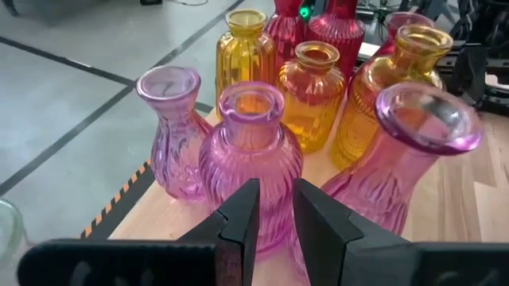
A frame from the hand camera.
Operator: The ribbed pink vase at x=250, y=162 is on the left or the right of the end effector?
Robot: It's left for the ribbed pink vase at x=250, y=162.
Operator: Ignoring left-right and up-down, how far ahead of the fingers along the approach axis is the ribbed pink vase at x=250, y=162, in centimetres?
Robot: Looks like 1.8 cm.
